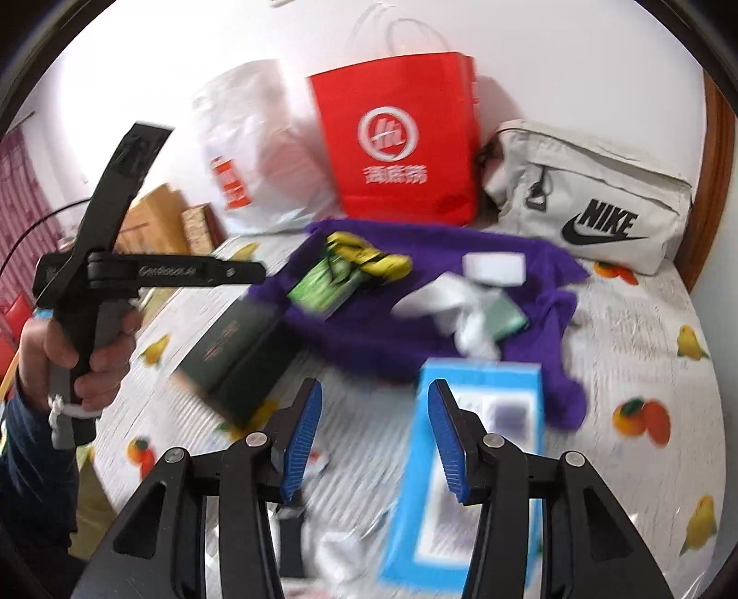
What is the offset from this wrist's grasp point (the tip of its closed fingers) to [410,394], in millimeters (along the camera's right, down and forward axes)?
(31, 37, 121)

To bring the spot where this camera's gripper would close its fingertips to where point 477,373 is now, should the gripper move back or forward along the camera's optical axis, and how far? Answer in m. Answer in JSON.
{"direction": "forward", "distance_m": 0.057}

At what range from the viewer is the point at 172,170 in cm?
69.3

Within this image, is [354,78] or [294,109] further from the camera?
[294,109]

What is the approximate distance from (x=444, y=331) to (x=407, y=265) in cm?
9.8

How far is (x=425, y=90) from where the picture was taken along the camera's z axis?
0.279 metres

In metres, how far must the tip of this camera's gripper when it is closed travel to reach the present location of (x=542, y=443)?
0.116

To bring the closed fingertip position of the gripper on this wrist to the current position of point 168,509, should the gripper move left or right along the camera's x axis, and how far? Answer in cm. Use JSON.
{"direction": "left", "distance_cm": 4.7}

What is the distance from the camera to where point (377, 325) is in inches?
12.04

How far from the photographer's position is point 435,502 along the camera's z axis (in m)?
0.133

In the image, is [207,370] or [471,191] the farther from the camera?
[471,191]

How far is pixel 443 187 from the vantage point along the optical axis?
1.238 feet

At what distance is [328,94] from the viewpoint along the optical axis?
1.069 feet

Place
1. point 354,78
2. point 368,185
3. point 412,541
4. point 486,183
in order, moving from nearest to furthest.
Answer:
point 412,541
point 354,78
point 486,183
point 368,185

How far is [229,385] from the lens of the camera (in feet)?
0.724

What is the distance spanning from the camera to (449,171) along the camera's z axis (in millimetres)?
355

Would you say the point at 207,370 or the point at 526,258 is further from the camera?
the point at 526,258

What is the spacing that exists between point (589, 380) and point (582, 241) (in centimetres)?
20.4

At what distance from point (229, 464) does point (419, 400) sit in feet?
0.471

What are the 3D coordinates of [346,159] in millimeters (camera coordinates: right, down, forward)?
(-46, -246, 405)

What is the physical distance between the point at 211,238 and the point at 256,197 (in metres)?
0.513

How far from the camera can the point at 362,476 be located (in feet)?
0.671

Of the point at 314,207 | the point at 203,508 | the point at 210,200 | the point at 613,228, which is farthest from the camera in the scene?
the point at 210,200

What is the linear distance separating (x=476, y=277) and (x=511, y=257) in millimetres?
43

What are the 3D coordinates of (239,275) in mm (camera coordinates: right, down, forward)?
(-98, -27, 188)

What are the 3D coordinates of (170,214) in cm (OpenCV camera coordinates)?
(-71.1, -34.2, 75.8)

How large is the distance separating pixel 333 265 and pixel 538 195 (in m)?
0.290
